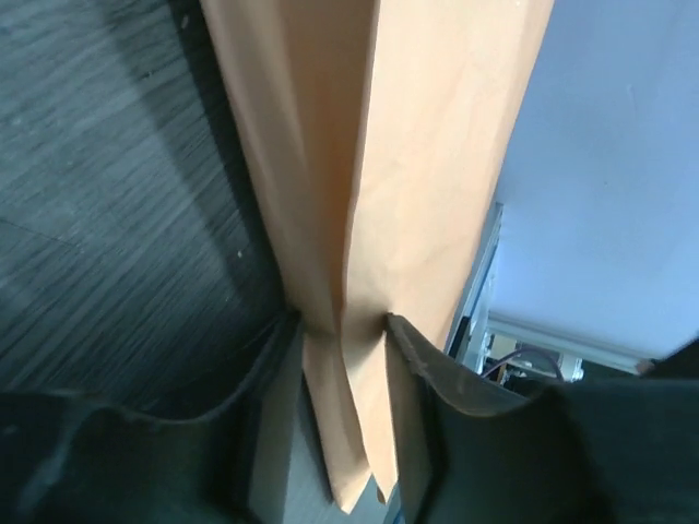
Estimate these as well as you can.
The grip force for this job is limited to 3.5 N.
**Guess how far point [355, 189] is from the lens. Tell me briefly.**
It's about 11.5 centimeters away.

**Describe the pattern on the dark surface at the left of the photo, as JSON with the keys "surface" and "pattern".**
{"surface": "dark grey surface", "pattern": "fine streaks like wood grain"}

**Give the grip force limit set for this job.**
3.5 N

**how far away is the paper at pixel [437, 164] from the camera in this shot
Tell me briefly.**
16.5 centimeters, roughly.

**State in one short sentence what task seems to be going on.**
The gripper seems to be grasping or folding a tan, paper-like item.

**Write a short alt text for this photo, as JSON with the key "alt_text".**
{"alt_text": "Two dark gripper fingers around a folded piece of tan, paper-like material above a dark, streaked surface"}

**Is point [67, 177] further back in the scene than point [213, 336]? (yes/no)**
No

